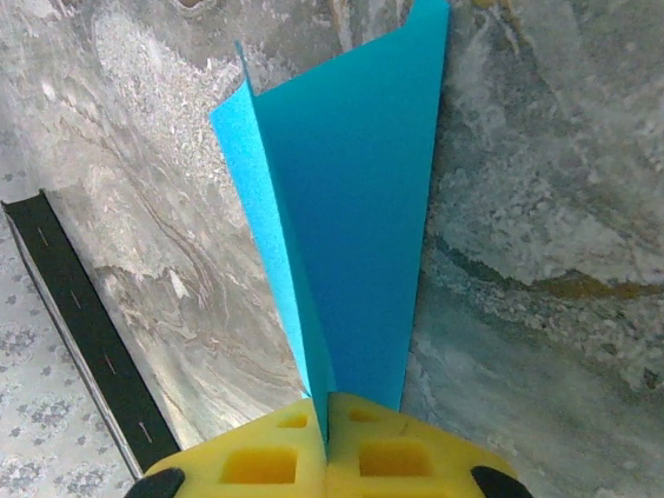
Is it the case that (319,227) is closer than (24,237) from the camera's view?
Yes

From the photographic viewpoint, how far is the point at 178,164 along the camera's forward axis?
0.185 m

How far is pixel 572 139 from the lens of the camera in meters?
0.068

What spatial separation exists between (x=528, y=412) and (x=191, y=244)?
0.159m

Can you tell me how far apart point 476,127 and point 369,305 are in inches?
1.78

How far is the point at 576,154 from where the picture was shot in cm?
6.8

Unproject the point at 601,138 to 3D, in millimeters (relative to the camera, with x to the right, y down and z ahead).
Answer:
(38, -16, 65)

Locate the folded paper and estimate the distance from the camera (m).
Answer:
(357, 232), 0.095 m

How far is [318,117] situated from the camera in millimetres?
86

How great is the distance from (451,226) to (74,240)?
0.492m

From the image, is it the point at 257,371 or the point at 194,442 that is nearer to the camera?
the point at 257,371

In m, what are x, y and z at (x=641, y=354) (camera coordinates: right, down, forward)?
(0.049, 0.017, 0.073)

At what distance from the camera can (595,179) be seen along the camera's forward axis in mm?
68

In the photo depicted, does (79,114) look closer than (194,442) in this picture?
Yes

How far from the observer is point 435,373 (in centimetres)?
11.3

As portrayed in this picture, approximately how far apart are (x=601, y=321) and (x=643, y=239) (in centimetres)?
1.7

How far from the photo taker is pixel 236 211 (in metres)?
0.161

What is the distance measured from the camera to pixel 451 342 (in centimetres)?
10.4
